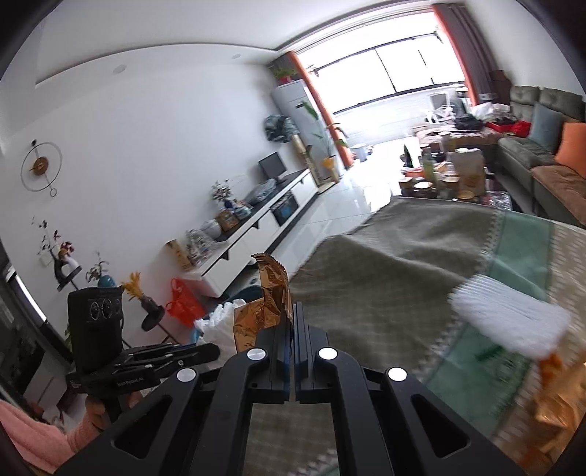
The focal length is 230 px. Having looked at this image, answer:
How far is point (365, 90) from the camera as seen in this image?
3.374 metres

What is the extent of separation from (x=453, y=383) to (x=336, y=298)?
157 mm

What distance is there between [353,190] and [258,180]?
3.666 feet

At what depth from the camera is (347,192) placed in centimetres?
256.9

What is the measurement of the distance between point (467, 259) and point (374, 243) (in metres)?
0.124

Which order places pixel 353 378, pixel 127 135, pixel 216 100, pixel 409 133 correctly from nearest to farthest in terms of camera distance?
pixel 353 378 < pixel 127 135 < pixel 216 100 < pixel 409 133

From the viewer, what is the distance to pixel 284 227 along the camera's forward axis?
221.7 cm

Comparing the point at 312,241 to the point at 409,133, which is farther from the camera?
the point at 409,133

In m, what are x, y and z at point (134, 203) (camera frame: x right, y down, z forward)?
(-1.191, -0.371, 1.400)

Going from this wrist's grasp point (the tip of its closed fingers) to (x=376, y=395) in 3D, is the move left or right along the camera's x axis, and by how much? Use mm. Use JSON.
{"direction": "right", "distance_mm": 29}

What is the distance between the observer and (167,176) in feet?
5.331

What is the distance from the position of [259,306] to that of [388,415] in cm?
9.8

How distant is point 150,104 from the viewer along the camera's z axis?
4.701ft

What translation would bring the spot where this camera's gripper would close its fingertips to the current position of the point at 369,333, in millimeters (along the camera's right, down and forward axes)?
(70, 35, 53)

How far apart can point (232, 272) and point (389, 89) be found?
426.8 cm

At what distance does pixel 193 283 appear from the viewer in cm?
156.2

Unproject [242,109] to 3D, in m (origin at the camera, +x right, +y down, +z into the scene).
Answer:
(-0.580, -1.750, 2.325)

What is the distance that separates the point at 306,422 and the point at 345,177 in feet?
10.595

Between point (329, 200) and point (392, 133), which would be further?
point (392, 133)

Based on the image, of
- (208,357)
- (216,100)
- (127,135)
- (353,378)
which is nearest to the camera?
(353,378)

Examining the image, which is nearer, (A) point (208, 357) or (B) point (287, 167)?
(A) point (208, 357)

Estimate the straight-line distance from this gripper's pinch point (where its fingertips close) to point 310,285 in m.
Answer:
0.151

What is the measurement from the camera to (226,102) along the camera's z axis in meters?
2.137

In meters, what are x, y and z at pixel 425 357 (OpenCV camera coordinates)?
(0.108, 0.084, 0.140)

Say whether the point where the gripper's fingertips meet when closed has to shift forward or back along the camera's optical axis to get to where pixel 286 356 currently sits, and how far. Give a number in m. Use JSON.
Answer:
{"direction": "back", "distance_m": 0.047}

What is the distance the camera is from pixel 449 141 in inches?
44.03

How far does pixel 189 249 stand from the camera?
1.658 metres
